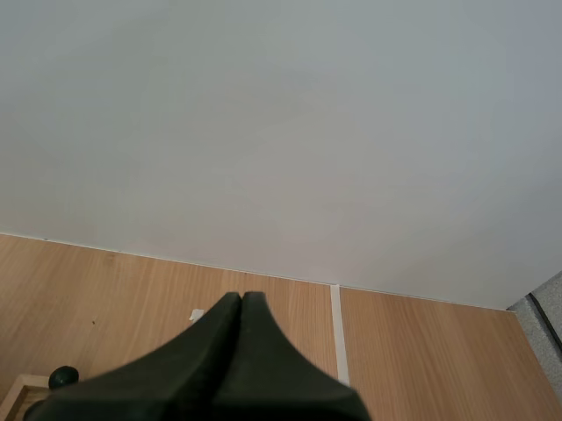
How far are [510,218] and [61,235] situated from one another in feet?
1.627

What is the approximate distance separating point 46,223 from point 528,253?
0.552 m

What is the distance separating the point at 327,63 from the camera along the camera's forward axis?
0.242m

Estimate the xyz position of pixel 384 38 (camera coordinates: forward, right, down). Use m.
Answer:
(0.228, 0.068, -0.119)

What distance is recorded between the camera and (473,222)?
359mm

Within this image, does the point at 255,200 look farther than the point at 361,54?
Yes

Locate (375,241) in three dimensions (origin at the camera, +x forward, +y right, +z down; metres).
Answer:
(0.384, 0.104, 0.031)

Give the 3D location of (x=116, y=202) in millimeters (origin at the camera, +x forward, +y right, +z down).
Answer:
(347, -171, -12)

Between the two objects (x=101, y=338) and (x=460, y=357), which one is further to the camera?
(x=460, y=357)

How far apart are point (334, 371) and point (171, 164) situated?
27.3 centimetres

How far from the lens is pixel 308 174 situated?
31.6cm

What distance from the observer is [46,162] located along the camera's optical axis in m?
0.312

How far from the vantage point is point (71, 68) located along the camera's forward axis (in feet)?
0.811

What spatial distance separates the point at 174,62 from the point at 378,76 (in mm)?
149

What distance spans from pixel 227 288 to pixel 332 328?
0.437ft

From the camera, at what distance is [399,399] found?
36.2 cm

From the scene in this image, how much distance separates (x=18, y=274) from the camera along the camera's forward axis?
0.360 meters

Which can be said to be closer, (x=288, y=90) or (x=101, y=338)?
(x=288, y=90)

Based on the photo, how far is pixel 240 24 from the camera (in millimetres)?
224

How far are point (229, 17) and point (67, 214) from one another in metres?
0.275

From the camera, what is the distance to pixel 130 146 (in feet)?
0.971

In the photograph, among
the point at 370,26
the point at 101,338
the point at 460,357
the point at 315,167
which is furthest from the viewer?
the point at 460,357

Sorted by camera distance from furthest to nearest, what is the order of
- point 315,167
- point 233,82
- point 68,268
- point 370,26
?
point 68,268
point 315,167
point 233,82
point 370,26
